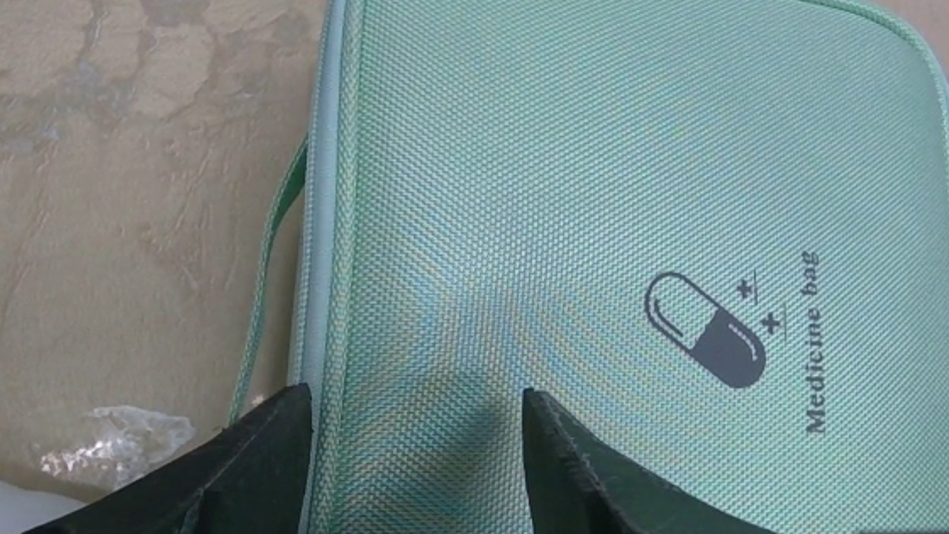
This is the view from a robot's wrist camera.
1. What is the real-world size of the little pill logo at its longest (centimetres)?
3.9 cm.
